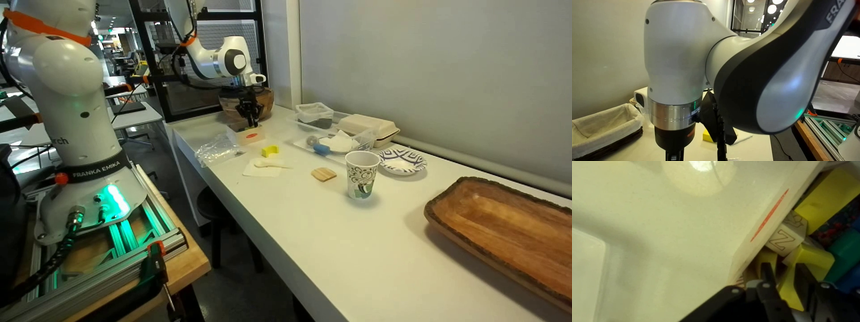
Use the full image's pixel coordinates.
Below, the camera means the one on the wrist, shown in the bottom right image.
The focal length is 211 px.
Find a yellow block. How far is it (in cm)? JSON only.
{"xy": [813, 256], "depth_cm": 17.6}
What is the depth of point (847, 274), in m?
0.206
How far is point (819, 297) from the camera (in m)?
0.115
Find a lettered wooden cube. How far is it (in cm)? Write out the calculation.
Pixel: (784, 239)
Edges: (776, 253), (803, 217)
Size in the image = √((803 - 776)² + (253 - 217)²) = 45 px
Actual size ≈ 4.2 cm
Distance from the camera = focal length · actual size / size in the image = 211 · 4.2 / 45 = 19.7 cm
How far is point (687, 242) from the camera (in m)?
0.228
